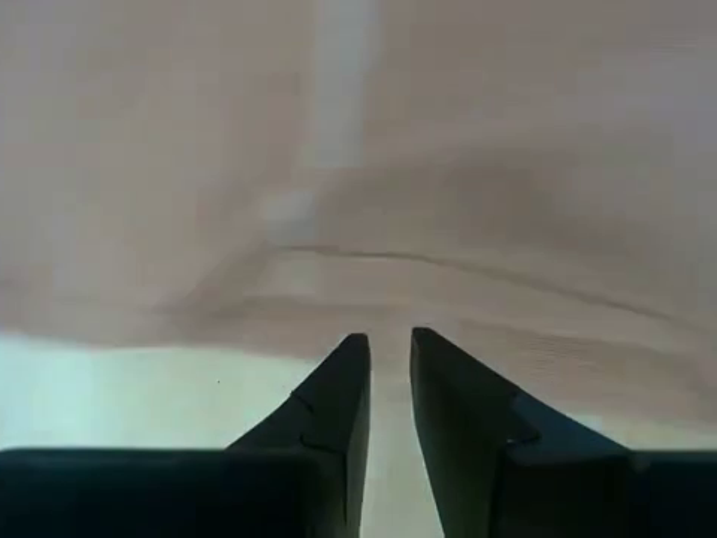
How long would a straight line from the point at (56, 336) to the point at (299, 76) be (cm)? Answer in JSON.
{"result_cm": 12.7}
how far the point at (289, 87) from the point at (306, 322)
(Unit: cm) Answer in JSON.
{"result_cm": 7.0}
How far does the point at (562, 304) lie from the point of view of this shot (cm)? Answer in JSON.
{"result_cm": 14.0}
